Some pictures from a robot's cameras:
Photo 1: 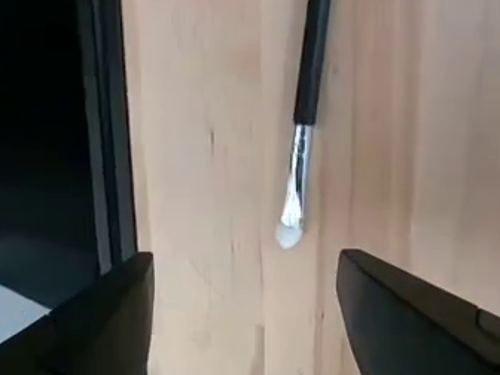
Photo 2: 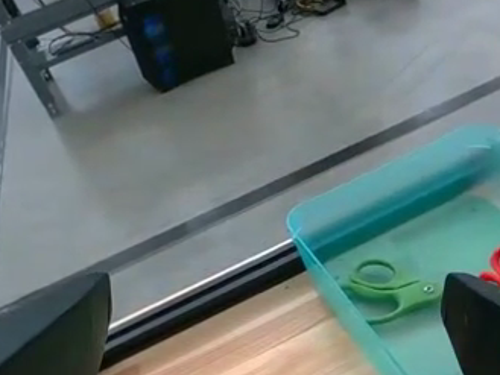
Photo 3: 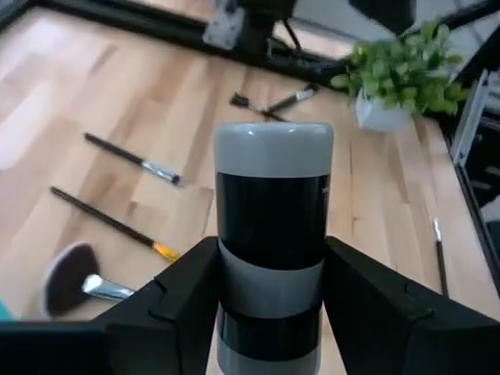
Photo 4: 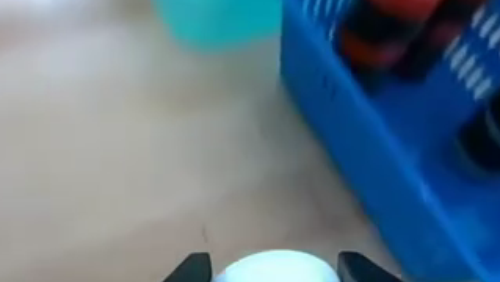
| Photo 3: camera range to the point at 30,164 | 36.4 cm |
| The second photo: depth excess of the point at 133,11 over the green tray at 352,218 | 207.0 cm |
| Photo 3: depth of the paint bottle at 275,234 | 8.6 cm |
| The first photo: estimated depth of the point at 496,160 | 12.2 cm |
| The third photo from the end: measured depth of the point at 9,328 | 7.5 cm |
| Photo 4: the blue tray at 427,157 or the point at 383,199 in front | the point at 383,199 |
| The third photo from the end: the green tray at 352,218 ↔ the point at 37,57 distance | 281.5 cm |
